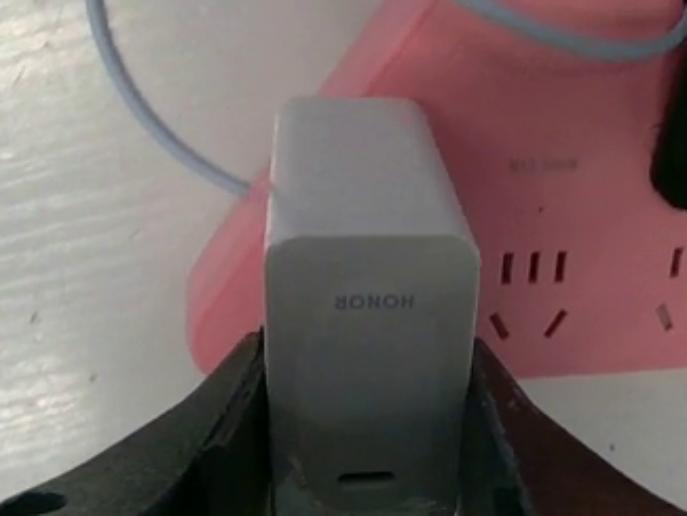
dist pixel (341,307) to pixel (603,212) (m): 0.08
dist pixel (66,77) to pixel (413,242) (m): 0.11
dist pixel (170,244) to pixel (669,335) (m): 0.12
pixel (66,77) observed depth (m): 0.19
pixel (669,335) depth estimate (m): 0.19
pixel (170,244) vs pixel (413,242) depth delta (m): 0.09
